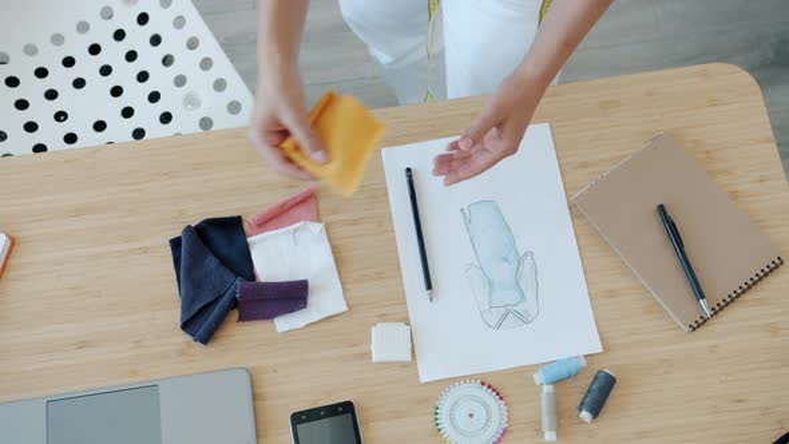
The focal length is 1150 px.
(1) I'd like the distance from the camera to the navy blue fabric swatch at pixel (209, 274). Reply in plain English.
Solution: In this image, the depth of the navy blue fabric swatch at pixel (209, 274) is roughly 1.47 meters.
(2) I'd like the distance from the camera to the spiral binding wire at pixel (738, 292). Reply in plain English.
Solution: In this image, the depth of the spiral binding wire at pixel (738, 292) is roughly 1.47 meters.
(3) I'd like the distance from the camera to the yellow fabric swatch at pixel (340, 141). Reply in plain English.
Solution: In this image, the depth of the yellow fabric swatch at pixel (340, 141) is roughly 1.34 meters.
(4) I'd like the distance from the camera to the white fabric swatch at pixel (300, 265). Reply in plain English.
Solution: In this image, the depth of the white fabric swatch at pixel (300, 265) is roughly 1.49 meters.
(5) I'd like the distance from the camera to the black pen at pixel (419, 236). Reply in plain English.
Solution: In this image, the depth of the black pen at pixel (419, 236) is roughly 1.49 meters.
